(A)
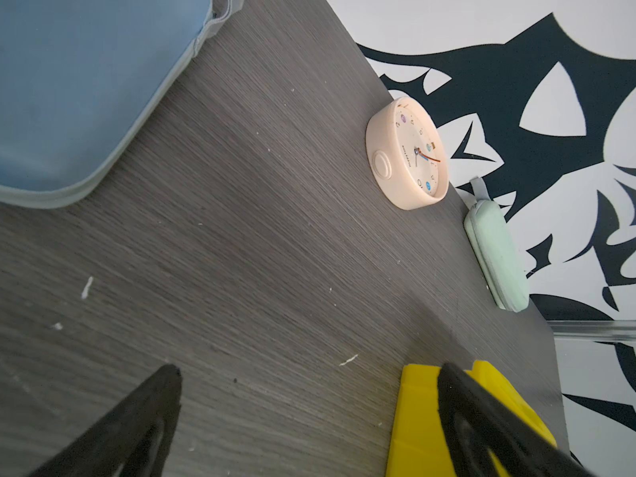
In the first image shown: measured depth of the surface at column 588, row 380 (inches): 26.5
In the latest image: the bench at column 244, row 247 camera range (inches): 7.1
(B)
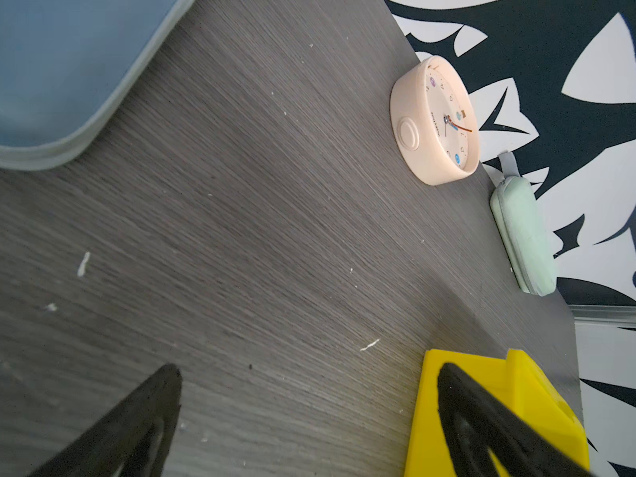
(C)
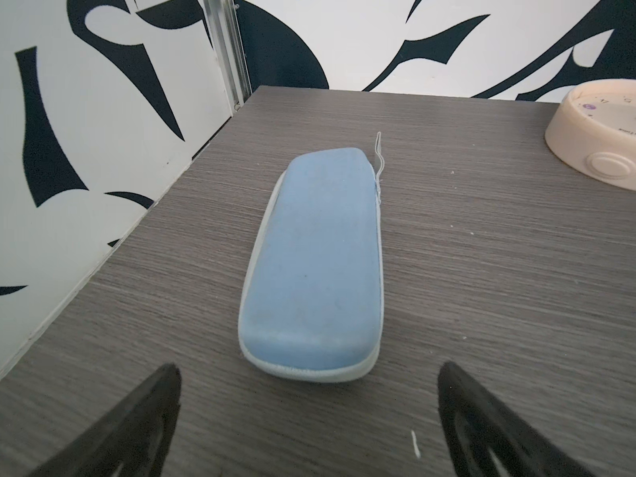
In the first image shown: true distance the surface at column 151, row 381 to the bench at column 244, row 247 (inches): 4.2
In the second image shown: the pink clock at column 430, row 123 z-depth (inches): 10.1
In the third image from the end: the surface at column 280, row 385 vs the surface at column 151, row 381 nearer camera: surface at column 151, row 381
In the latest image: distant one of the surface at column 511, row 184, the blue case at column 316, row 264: surface at column 511, row 184
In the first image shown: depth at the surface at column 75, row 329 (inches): 4.5
